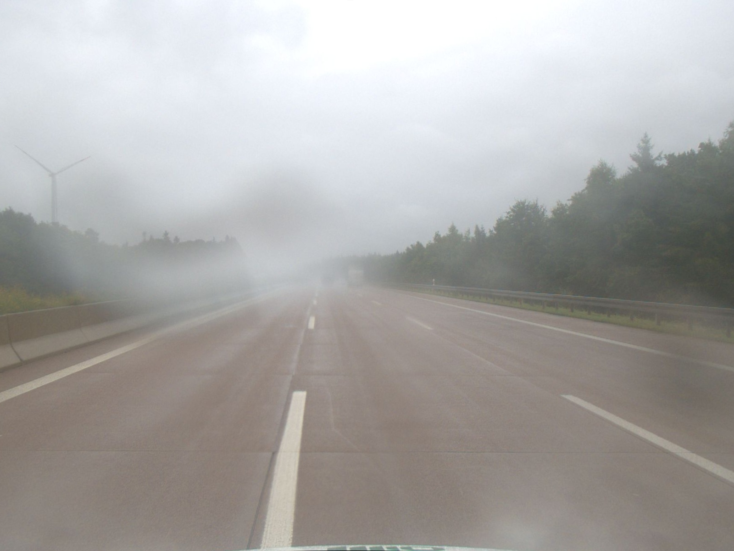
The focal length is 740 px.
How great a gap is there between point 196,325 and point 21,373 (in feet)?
36.1

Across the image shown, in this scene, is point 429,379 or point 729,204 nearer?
point 429,379

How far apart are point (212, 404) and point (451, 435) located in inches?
115

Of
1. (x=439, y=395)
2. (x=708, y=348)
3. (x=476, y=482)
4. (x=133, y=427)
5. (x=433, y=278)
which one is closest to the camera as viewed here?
(x=476, y=482)

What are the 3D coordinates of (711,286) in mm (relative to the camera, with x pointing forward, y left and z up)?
(50685, -23270, -728)

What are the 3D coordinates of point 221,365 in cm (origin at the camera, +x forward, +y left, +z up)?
(1226, 241, -143)

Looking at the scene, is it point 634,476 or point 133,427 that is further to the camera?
point 133,427

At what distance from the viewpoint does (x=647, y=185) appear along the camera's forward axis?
59968 millimetres

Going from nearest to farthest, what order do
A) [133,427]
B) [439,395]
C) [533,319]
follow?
[133,427], [439,395], [533,319]

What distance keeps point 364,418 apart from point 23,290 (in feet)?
28.4

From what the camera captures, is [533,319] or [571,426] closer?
[571,426]

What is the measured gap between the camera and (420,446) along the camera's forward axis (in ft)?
21.8

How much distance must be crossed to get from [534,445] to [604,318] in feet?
68.5

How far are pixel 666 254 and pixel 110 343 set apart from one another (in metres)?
43.6

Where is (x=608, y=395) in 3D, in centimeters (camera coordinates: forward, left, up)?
(970, -313, -147)

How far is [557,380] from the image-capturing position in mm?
10908

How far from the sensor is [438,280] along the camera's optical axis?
69360mm

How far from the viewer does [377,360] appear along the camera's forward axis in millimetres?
13189

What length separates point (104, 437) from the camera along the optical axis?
689 cm

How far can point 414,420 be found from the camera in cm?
781

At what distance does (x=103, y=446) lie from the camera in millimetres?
6568

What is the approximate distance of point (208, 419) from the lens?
7.95 metres

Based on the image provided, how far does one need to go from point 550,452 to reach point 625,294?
183ft
